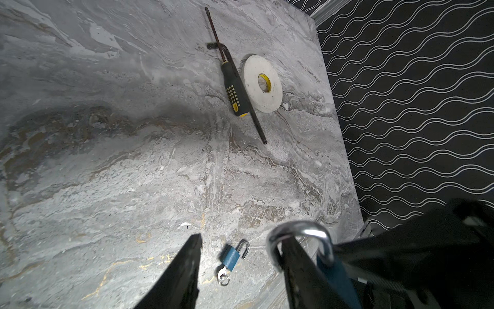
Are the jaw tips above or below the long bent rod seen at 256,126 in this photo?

below

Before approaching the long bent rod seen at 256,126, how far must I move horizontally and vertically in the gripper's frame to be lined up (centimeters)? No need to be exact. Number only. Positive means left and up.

[-3, -4]

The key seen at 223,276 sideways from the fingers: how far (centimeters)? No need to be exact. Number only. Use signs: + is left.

3

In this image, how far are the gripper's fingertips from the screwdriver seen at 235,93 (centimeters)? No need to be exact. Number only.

25

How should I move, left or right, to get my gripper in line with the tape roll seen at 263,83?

right

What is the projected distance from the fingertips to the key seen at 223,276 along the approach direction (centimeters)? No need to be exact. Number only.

9

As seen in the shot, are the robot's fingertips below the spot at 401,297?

no

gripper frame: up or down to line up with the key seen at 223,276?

down

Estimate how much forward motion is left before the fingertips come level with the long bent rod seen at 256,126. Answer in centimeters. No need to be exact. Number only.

27

